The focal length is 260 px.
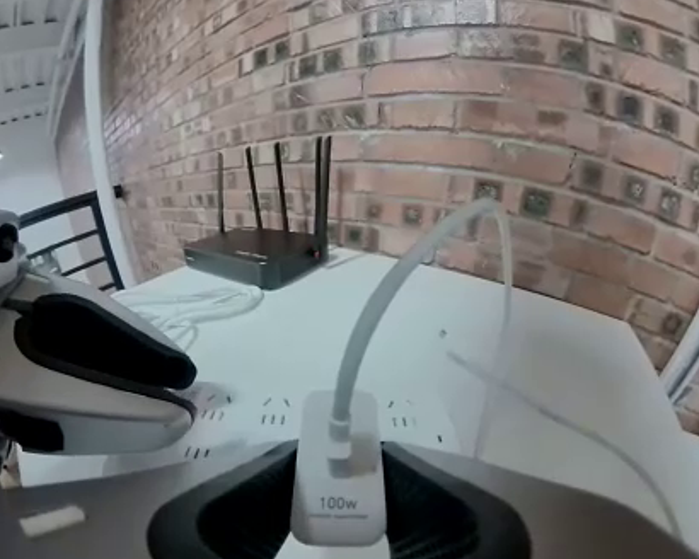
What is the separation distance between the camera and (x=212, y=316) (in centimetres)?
30.0

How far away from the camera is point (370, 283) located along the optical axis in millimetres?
407

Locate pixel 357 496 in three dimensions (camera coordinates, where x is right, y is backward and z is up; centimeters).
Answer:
(0.3, -7.1, -7.6)

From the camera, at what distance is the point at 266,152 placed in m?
0.60

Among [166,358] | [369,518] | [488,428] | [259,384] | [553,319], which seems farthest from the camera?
[553,319]

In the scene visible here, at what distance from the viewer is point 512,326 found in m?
0.30

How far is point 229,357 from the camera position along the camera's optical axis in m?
0.24

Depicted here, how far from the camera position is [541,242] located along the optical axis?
0.37m

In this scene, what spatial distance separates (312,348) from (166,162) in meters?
1.07

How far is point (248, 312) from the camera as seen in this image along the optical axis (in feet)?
1.04

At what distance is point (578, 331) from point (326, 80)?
2.025 ft

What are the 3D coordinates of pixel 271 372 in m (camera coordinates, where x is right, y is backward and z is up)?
(-0.072, -0.222, -0.085)

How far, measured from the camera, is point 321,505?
0.228 ft

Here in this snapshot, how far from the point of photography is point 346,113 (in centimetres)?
46.9

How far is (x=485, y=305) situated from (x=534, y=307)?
88 millimetres

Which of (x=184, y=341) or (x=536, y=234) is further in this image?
(x=536, y=234)

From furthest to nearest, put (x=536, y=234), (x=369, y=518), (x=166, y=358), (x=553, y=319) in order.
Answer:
(x=536, y=234) > (x=553, y=319) > (x=166, y=358) > (x=369, y=518)

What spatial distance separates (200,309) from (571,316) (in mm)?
545

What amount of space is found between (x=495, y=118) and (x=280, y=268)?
0.41m

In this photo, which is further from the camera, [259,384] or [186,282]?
[186,282]

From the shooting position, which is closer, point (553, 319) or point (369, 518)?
point (369, 518)

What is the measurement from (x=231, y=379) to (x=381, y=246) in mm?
397

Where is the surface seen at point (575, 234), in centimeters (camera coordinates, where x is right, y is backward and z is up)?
(35.3, -33.4, 8.2)
